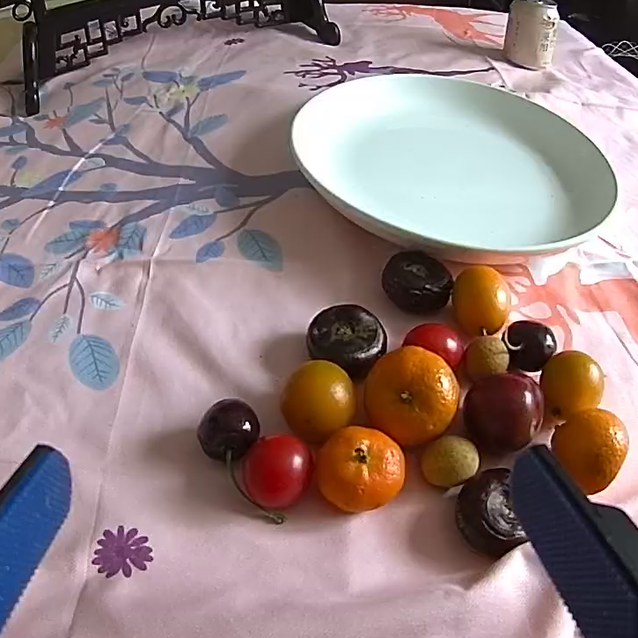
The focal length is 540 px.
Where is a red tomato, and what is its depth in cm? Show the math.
Position in the image: (280, 459)
Endpoints: (243, 472), (311, 472)
Size in pixels = 311 - 243 = 68 px
Actual size: about 2.9 cm
Depth = focal length * actual size / size in pixels = 540 * 2.9 / 68 = 23.0 cm
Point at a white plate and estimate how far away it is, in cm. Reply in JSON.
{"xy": [446, 165], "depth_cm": 40.7}
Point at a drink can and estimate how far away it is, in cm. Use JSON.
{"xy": [530, 42], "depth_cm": 56.3}
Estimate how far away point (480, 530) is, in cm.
19.6
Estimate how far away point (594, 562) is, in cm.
7.1
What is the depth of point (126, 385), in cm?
27.2
